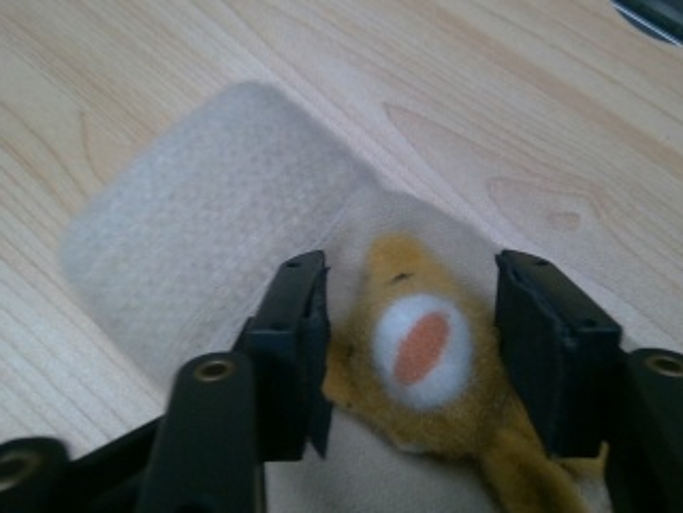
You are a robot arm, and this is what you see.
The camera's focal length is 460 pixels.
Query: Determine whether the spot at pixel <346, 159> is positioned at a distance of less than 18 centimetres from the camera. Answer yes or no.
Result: yes
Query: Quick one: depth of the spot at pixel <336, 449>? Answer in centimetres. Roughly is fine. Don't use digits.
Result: nine centimetres
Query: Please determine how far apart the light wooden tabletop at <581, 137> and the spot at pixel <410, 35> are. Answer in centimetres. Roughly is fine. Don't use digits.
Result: six centimetres
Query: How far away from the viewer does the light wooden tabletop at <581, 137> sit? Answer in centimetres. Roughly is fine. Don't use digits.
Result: thirteen centimetres
